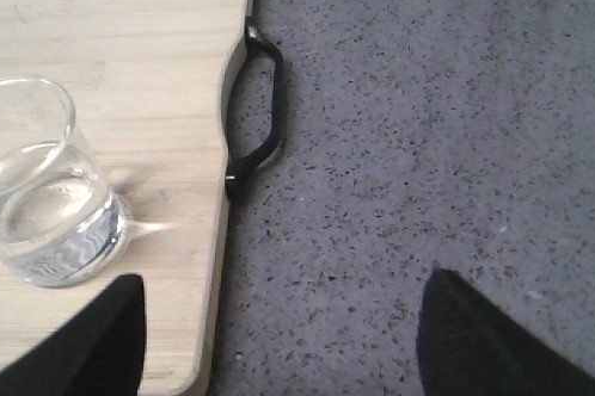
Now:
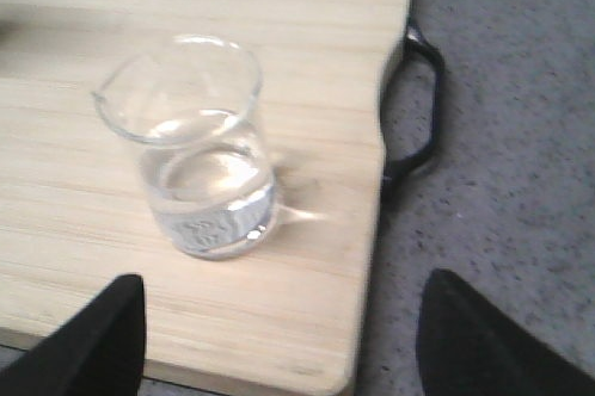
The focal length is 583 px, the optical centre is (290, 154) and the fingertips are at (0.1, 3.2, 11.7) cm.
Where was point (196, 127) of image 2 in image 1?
[23, 166]
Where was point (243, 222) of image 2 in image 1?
[90, 246]
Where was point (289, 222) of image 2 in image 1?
[138, 236]
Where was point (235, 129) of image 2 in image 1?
[63, 158]
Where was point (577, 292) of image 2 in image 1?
[402, 251]
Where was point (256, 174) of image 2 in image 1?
[92, 196]
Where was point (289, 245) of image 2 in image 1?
[139, 258]
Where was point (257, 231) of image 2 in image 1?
[106, 252]
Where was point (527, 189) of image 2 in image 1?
[360, 165]
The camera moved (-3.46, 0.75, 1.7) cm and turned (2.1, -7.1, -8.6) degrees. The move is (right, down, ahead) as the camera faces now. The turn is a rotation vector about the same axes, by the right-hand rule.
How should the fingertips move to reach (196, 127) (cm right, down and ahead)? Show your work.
In image 1: (23, 166)
Lens distortion: small
Corrected for the turn = (23, 166) rotated by (-2.1, 7.1, 8.6) degrees = (105, 153)
Shift in x = 105 − 196 = -91 px
Pixels from centre = 105 − 290 = -185 px
Depth = (focal length × move right − pixels from centre × move ahead) ÷ shift = (583 × (-3.46) − (-185) × 1.7) ÷ (-91) = (-2017.18 − (-314.5)) ÷ (-91) = -1702.68 ÷ (-91) = 18.7 cm
Right of the camera = (x − centre x) × depth ÷ focal length = (196 − 290) × 18.7 ÷ 583 = -3.0 cm
Down from the camera = (y − centre y) × depth ÷ focal length = (127 − 154) × 18.7 ÷ 583 = -0.9 cm
From the fingertips = (right, down, depth) − fingertips = (-3.0, -0.9, 18.7) − (0.1, 3.2, 11.7) = (-3.1, -4.1, 7.0) cm
If I closed now, would that point be between the fingertips? no
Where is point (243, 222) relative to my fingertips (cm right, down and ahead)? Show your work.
In image 1: (90, 246)
Lens distortion: small
Corrected for the turn = (90, 246) rotated by (-2.1, 7.1, 8.6) degrees = (154, 240)
Shift in x = 154 − 243 = -89 px
Pixels from centre = 154 − 290 = -136 px
Depth = (focal length × move right − pixels from centre × move ahead) ÷ shift = (583 × (-3.46) − (-136) × 1.7) ÷ (-89) = (-2017.18 − (-231.2)) ÷ (-89) = -1785.98 ÷ (-89) = 20.1 cm
Right of the camera = (x − centre x) × depth ÷ focal length = (243 − 290) × 20.1 ÷ 583 = -1.6 cm
Down from the camera = (y − centre y) × depth ÷ focal length = (222 − 154) × 20.1 ÷ 583 = 2.3 cm
From the fingertips = (right, down, depth) − fingertips = (-1.6, 2.3, 20.1) − (0.1, 3.2, 11.7) = (-1.7, -0.9, 8.4) cm
If I closed now, would that point be between the fingertips? no
